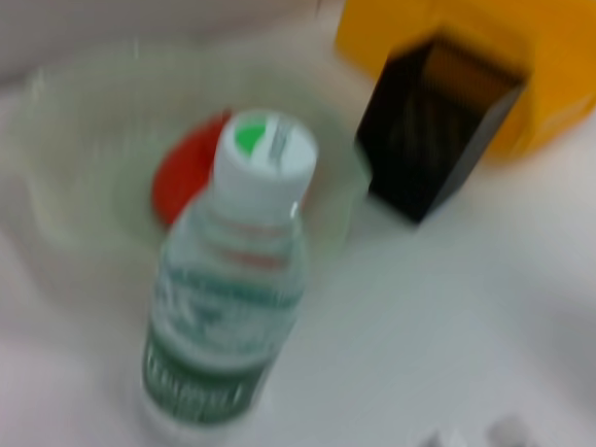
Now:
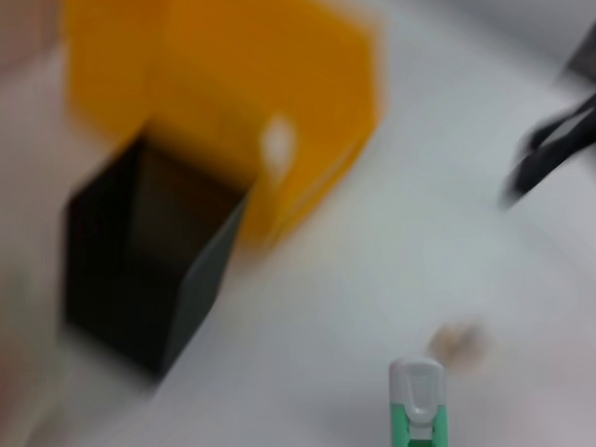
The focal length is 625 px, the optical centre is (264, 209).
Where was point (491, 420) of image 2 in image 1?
out of view
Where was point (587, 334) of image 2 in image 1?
out of view
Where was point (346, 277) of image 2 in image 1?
[549, 223]
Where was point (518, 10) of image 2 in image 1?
out of view
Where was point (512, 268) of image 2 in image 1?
out of view
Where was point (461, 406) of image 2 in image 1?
out of view
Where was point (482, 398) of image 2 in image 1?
out of view
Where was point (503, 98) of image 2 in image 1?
out of view
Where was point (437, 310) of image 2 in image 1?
out of view
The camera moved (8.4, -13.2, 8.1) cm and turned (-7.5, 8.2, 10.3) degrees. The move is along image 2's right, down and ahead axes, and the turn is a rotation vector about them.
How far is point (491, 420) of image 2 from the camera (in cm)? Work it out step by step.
Same point in image 1: out of view, so can't triangulate
Estimated depth ≈ 38.4 cm
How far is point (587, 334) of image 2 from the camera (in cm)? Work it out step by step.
Same point in image 1: out of view, so can't triangulate
Estimated depth ≈ 43.7 cm
